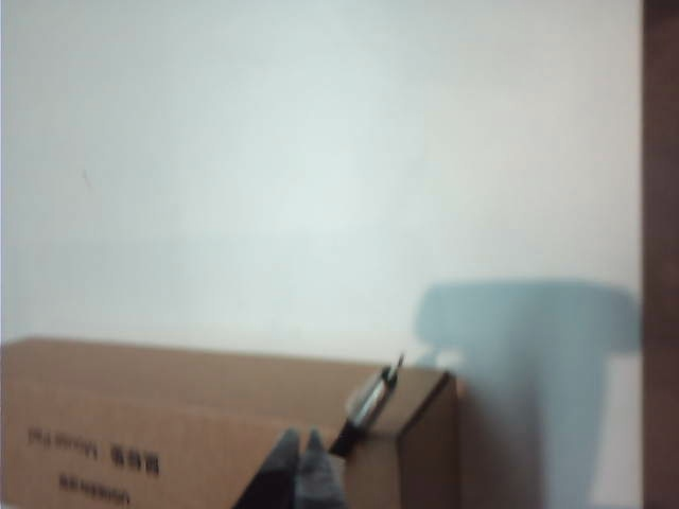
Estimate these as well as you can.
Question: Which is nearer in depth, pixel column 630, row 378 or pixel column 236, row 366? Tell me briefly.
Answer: It's pixel column 630, row 378.

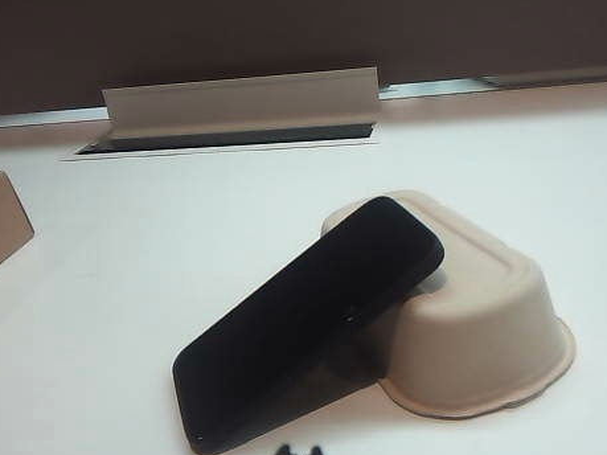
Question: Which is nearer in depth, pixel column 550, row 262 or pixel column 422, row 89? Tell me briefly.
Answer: It's pixel column 550, row 262.

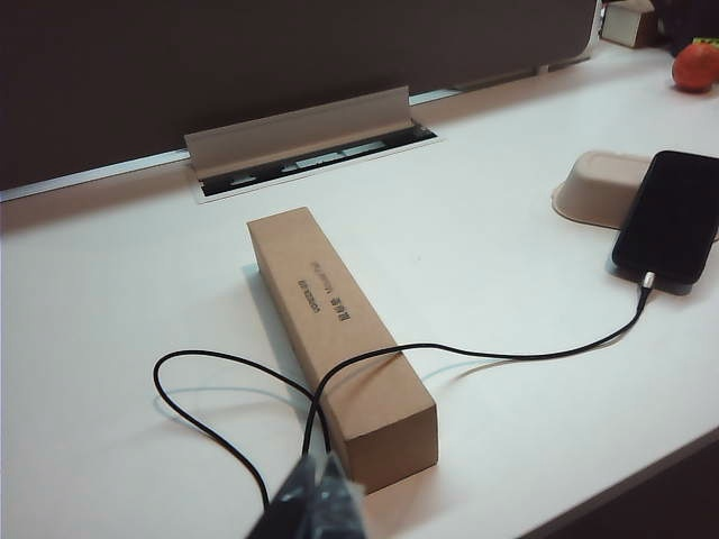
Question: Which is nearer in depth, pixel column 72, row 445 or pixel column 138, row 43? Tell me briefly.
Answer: It's pixel column 72, row 445.

